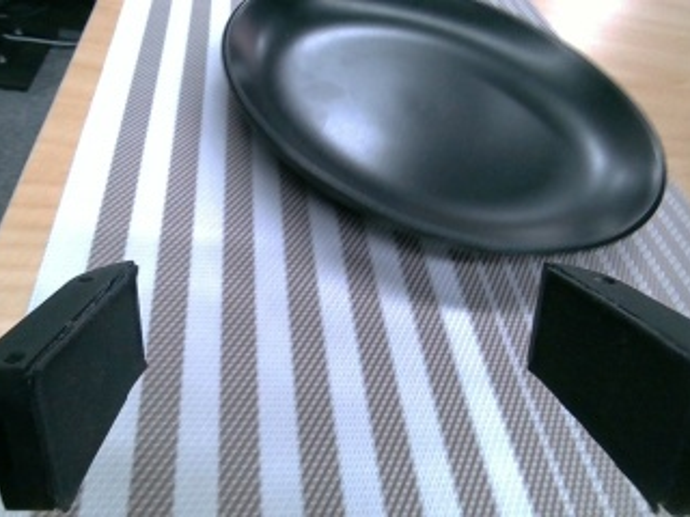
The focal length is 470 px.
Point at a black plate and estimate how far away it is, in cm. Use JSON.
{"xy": [449, 121], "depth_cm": 24.4}
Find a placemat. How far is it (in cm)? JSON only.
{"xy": [337, 395], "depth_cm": 14.6}
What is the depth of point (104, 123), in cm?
20.0
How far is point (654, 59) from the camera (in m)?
0.35
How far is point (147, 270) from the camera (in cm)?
16.1
